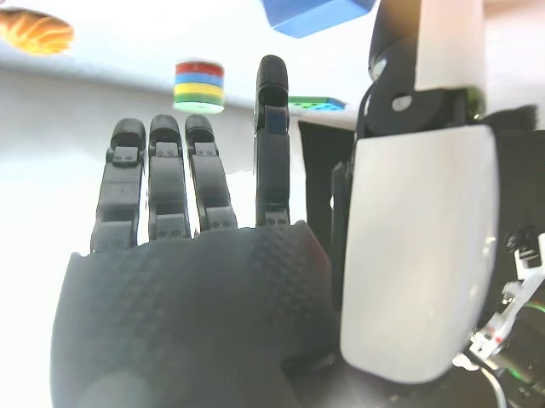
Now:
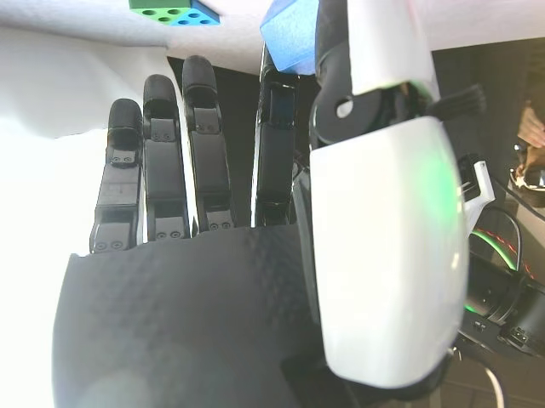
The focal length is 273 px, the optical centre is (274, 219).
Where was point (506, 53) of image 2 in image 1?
out of view
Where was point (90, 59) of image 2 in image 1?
[241, 130]
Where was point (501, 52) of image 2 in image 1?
out of view
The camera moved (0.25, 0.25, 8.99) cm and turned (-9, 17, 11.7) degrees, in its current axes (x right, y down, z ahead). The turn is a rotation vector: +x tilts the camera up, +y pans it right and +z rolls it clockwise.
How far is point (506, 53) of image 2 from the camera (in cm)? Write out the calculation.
Match in image 1: out of view, so can't triangulate
Depth by eye ≈ 63.6 cm
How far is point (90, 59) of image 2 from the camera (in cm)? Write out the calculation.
Match in image 1: (241, 130)
Lens distortion: too large to triangulate
Depth by eye ≈ 35.0 cm
